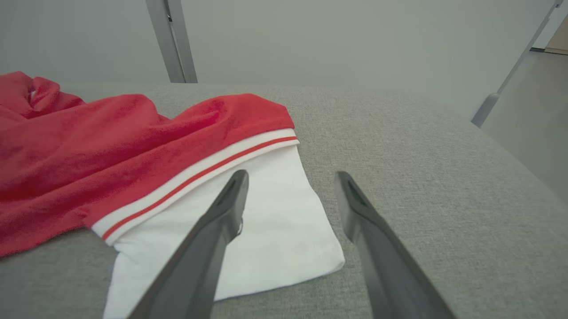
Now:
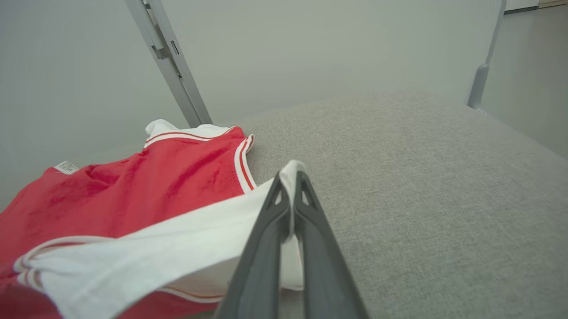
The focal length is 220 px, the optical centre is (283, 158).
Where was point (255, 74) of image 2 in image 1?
[259, 40]
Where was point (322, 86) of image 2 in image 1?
[330, 74]
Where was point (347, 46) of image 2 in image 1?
[368, 36]
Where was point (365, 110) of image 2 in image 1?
[386, 115]
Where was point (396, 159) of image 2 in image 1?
[423, 190]
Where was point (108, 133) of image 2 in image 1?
[71, 68]
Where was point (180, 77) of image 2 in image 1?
[170, 20]
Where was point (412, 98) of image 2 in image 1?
[439, 113]
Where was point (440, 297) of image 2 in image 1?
out of view
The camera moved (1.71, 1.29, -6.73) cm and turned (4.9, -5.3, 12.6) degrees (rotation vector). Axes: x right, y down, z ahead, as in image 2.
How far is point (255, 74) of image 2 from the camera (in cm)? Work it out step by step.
Match in image 1: (259, 40)
Lens distortion: small
With the camera's turn undone = (259, 40) rotated by (-4.9, 5.3, -12.6) degrees = (258, 70)
Disparity in y = 70 − 74 = -4 px, too small to triangulate
Depth by eye ≈ 65.5 cm
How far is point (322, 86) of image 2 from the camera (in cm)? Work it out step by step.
Match in image 1: (330, 74)
Lens distortion: small
With the camera's turn undone = (330, 74) rotated by (-4.9, 5.3, -12.6) degrees = (332, 83)
Disparity in x = 332 − 322 = 10 px
Pixels from centre = 332 − 283 = 49 px
Depth = (focal length × move right − pixels from centre × move ahead) ÷ disparity = (220 × 1.71 − 49 × (-6.73)) ÷ 10 = (376.2 − (-329.77)) ÷ 10 = 705.97 ÷ 10 = 70.6 cm
